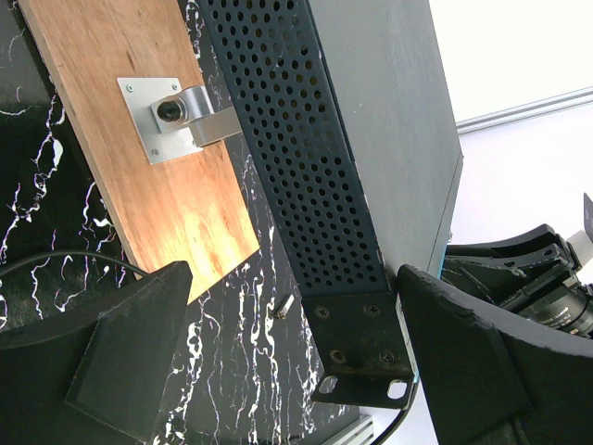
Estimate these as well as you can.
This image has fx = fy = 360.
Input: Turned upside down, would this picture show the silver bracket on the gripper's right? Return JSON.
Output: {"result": "yes"}
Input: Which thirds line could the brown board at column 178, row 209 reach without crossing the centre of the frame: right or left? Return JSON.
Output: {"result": "left"}
